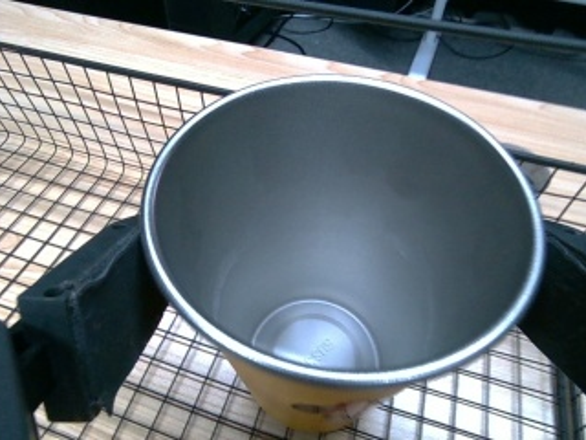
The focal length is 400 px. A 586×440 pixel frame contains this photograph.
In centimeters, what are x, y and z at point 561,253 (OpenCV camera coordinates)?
(5.0, 0.6, 7.3)

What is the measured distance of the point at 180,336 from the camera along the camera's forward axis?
18.4 centimetres

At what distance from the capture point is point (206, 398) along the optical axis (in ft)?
0.554

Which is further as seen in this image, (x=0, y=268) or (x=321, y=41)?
(x=321, y=41)

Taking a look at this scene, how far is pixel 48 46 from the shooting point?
1.155 feet

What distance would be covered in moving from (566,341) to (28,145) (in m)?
0.310

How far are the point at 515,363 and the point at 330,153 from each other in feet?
0.451

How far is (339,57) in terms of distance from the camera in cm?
153.5

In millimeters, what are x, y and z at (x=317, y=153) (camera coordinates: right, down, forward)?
(7, -19, 115)

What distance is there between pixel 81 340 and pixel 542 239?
0.082 meters

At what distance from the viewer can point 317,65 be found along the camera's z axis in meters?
0.333

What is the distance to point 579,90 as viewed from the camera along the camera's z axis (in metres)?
1.390

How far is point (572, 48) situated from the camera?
0.418ft

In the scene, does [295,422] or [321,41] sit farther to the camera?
[321,41]

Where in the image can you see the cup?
(343, 200)

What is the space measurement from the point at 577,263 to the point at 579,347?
1.5 cm

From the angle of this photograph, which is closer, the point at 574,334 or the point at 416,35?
the point at 574,334

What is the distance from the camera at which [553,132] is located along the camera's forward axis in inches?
10.94
